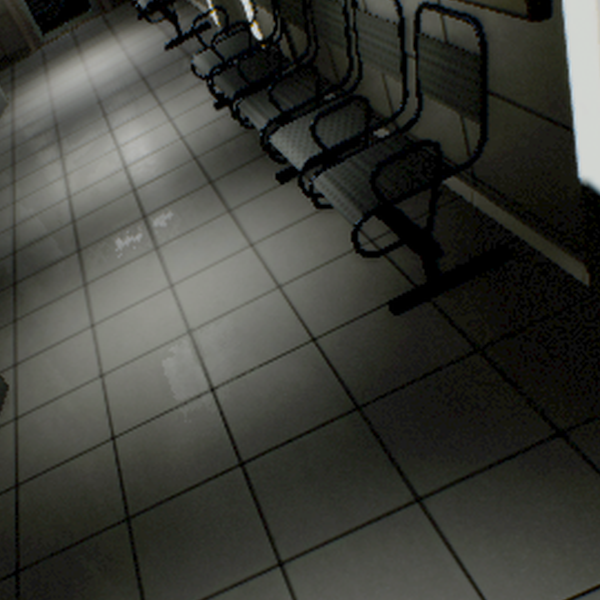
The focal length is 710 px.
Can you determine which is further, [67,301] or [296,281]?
[67,301]

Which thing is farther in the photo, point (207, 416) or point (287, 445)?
point (207, 416)

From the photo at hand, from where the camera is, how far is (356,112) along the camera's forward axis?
12.2 feet

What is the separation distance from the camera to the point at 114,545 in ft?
8.47

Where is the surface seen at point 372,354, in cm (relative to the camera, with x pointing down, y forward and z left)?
(24, 299, -27)

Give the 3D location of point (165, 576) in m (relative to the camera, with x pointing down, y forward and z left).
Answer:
(0.99, 2.40, 0.48)

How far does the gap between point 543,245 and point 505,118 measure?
533mm

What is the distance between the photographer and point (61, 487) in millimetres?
2927

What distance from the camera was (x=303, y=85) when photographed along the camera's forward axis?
4246 millimetres

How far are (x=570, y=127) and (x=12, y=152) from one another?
5.91 m

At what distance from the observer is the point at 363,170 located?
3236 millimetres

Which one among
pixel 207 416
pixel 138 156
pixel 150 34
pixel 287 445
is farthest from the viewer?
pixel 150 34

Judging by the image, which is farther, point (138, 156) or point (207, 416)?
point (138, 156)

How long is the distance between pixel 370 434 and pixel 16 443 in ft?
5.78

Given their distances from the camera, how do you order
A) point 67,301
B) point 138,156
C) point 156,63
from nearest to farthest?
point 67,301 → point 138,156 → point 156,63

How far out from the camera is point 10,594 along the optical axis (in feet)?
8.33

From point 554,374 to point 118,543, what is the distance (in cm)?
170

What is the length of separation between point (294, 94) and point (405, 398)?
84.5 inches

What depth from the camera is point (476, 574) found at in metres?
2.11

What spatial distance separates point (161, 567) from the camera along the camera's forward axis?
2440 mm

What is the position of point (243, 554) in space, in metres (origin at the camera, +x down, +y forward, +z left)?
(0.89, 2.39, 0.21)

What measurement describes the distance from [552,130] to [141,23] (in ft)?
25.1

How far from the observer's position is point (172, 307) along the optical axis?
3768mm
